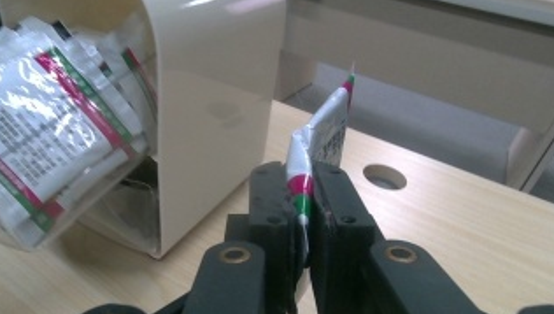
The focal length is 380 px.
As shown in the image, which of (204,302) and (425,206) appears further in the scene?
(425,206)

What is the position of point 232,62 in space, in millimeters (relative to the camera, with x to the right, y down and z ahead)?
(-31, -64, 258)

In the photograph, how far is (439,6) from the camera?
137.2cm

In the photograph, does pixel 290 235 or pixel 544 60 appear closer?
pixel 290 235

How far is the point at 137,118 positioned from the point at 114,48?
0.04 m

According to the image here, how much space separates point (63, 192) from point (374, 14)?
1.49m

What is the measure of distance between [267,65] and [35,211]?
0.20 metres

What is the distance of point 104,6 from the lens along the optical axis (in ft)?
0.92

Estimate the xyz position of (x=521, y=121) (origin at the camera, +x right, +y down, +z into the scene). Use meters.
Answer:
(0.882, -0.126, 1.417)

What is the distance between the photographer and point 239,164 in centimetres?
33.5

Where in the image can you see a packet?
(323, 135)

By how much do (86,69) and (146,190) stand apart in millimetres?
82

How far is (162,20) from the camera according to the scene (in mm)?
186

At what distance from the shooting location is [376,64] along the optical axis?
1.56m

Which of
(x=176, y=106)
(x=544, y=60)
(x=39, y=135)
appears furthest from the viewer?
(x=544, y=60)

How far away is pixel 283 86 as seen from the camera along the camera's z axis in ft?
6.69

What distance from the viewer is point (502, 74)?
4.524 feet

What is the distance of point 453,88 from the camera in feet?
4.83
